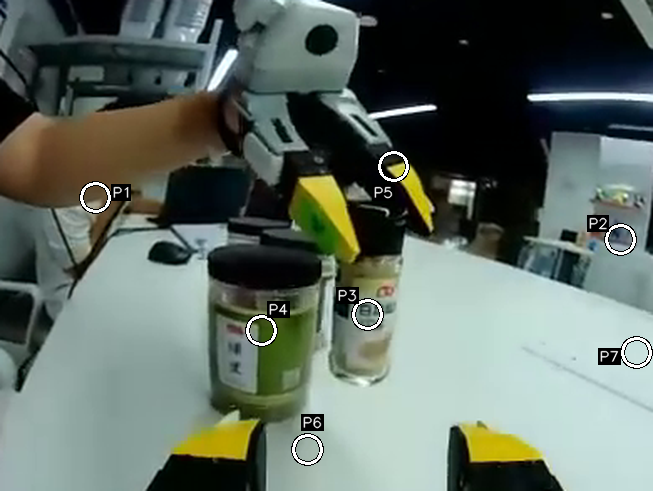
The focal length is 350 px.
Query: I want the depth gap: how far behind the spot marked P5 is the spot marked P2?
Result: About 2604 mm.
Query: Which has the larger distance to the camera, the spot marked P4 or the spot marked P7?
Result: The spot marked P7.
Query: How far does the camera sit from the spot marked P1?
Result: About 295 mm.
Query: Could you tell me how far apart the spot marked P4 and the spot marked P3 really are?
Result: About 74 mm.
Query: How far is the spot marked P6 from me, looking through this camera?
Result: About 217 mm.
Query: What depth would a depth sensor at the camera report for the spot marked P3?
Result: About 193 mm.
